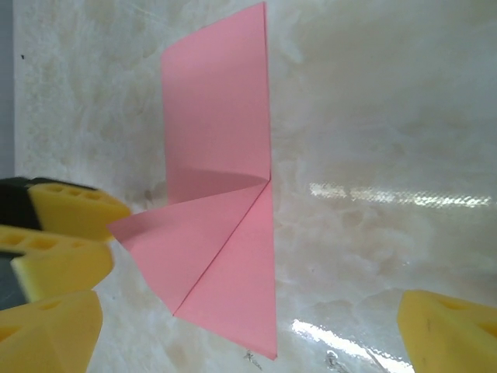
[request] How far forward, along the gripper's axis, is the paper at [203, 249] from the tips of the jaws?
[reply] Approximately 9.2 centimetres
[request] How far to the left or right of where the gripper is pointing is the paper?
[reply] Left by 3.0 centimetres
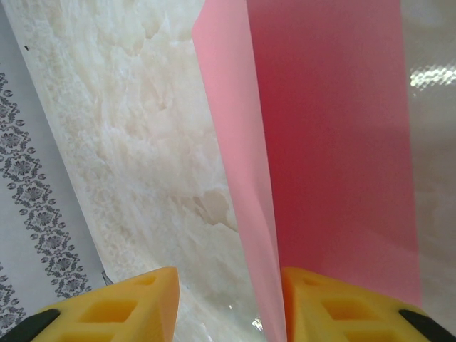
[request] How far forward, along the gripper's axis, is the pink paper at [222, 40] from the tips of the jaws?
[reply] Approximately 7.0 centimetres
[request] How far to the left or right of where the gripper is pointing is the pink paper at [222, 40]?
[reply] Left by 0.3 centimetres
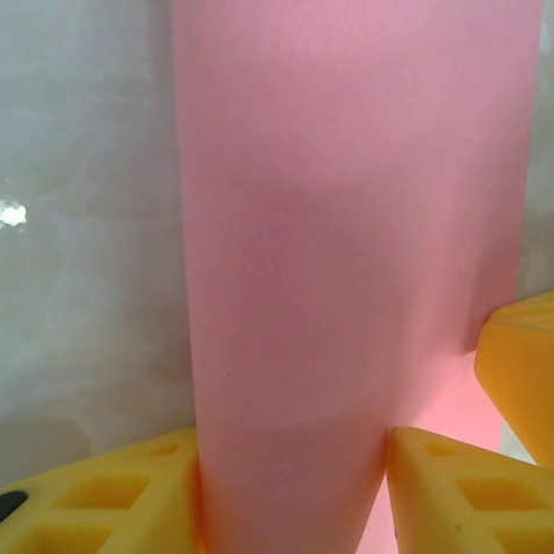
[request] How far to the left or right of where the gripper is pointing is the pink paper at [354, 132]?
[reply] Right by 0.8 centimetres
